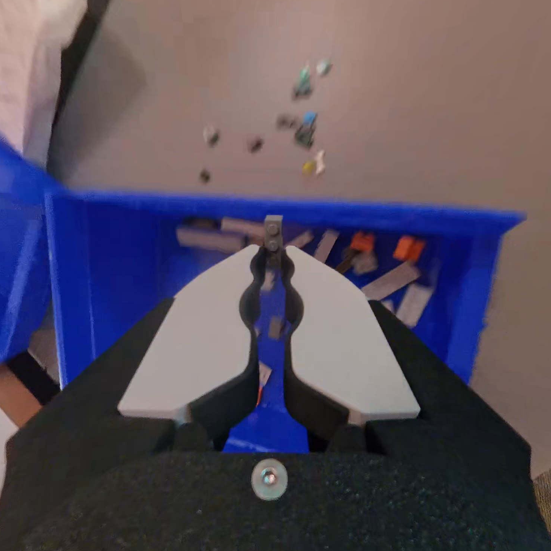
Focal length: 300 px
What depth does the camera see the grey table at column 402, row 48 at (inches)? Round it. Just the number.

9

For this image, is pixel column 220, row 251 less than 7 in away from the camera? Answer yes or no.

no

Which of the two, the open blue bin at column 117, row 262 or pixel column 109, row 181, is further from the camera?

pixel column 109, row 181

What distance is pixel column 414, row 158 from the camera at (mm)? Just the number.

235

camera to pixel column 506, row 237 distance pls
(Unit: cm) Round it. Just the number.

23

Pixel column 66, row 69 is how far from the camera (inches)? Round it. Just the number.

12

